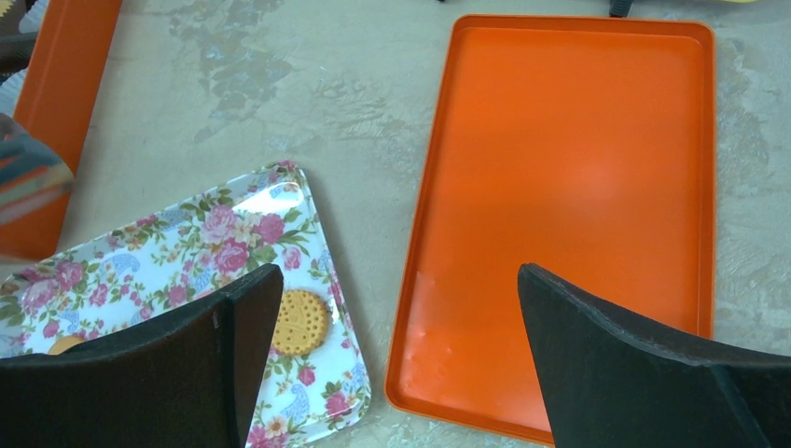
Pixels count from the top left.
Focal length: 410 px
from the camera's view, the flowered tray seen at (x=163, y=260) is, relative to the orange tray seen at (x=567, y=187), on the left.
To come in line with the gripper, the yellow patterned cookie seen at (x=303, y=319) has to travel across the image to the right.
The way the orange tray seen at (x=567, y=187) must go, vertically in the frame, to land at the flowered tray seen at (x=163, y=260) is down.
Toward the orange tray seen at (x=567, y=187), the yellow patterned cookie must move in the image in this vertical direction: up.
